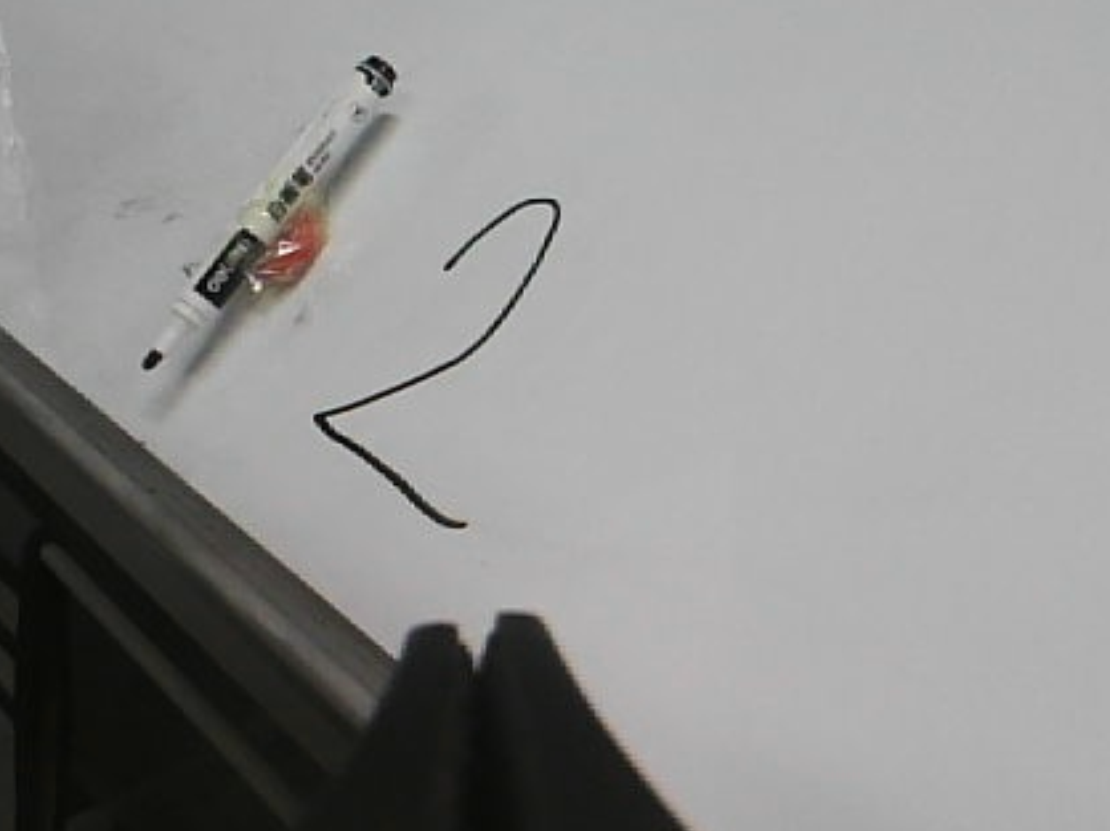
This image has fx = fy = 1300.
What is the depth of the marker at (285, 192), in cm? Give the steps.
True size ≈ 13.7 cm
Edge pixels: (143, 367), (388, 66)
Size in pixels = √((388 - 143)² + (367 - 66)²) = 388 px
Distance = focal length · true size / size in pixels = 1300 · 13.7 / 388 = 45.9 cm
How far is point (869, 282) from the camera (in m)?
0.348
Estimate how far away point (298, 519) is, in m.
0.403
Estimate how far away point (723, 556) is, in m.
0.327
